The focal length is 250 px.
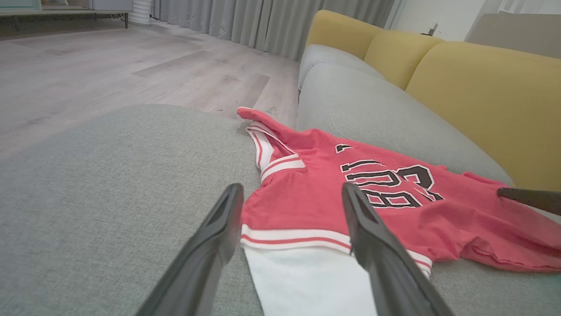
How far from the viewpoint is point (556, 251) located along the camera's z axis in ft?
0.80

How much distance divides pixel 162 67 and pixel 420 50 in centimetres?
165.1

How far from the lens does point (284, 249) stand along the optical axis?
184 mm

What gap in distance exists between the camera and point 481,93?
2.924ft

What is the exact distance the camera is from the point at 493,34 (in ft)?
4.31

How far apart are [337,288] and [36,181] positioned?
0.26 meters

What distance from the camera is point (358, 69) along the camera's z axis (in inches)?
61.88

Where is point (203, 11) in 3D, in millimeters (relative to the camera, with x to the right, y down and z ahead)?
(-984, -1882, 3292)

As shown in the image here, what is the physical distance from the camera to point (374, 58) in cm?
221.8

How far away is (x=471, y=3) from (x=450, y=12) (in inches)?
8.77

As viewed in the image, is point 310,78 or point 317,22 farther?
point 317,22

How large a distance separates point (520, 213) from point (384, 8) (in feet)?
11.86

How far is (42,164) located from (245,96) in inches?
58.00

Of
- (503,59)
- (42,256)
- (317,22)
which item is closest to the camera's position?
(42,256)

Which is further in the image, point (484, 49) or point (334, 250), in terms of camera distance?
point (484, 49)

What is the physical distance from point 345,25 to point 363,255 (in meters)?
2.83

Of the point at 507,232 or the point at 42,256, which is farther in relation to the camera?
the point at 507,232

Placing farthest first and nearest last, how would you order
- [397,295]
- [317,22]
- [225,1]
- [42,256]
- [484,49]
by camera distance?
[225,1], [317,22], [484,49], [42,256], [397,295]

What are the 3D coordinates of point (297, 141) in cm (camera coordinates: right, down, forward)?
(2.4, -2.3, 35.3)

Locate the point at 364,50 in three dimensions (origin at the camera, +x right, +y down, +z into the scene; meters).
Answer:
(0.853, -1.097, 2.544)

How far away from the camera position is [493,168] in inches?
24.51

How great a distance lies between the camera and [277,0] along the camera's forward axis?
3184 mm

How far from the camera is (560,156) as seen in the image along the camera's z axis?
56.4 cm
